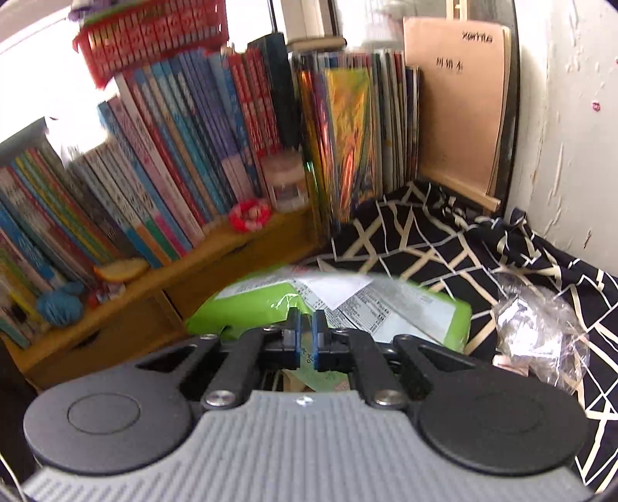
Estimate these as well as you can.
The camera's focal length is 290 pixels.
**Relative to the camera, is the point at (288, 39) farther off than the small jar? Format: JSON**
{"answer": true}

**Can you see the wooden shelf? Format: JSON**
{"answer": true}

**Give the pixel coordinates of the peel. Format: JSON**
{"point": null}

